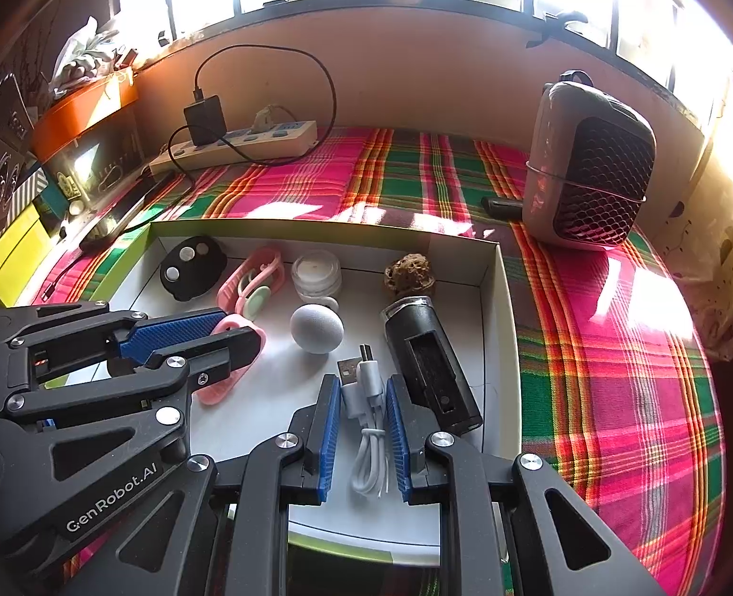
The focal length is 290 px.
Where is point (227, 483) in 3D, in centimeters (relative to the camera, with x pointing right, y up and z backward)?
(-3.7, -4.9, -6.0)

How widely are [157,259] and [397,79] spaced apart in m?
0.365

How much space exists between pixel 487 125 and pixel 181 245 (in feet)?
1.327

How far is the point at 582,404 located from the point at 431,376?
0.095 metres

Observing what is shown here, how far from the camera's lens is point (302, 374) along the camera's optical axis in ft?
0.447

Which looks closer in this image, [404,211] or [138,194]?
[404,211]

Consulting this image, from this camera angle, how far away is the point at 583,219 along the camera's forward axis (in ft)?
0.541

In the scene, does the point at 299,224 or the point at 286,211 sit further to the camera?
the point at 286,211

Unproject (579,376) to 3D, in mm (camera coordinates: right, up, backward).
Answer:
(122, -43, -130)

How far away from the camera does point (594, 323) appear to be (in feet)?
0.501

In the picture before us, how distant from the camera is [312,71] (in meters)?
0.323

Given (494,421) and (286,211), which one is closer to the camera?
(494,421)

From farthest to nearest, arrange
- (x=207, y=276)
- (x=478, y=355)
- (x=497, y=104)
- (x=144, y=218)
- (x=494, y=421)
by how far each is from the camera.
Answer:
(x=497, y=104), (x=144, y=218), (x=207, y=276), (x=478, y=355), (x=494, y=421)

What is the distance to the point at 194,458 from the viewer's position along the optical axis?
0.061 metres

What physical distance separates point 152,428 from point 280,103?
464 mm

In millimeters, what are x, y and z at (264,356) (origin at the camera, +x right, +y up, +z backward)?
(-53, -30, -142)

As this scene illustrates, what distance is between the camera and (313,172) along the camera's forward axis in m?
0.279

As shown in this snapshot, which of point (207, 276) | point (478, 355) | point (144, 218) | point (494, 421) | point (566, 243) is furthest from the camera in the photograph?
point (144, 218)

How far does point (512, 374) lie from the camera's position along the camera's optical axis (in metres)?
0.101

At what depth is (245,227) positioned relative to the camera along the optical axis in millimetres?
166

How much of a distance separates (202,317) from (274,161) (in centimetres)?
25.4

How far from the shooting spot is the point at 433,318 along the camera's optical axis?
0.130 metres

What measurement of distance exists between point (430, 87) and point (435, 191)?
0.673 ft
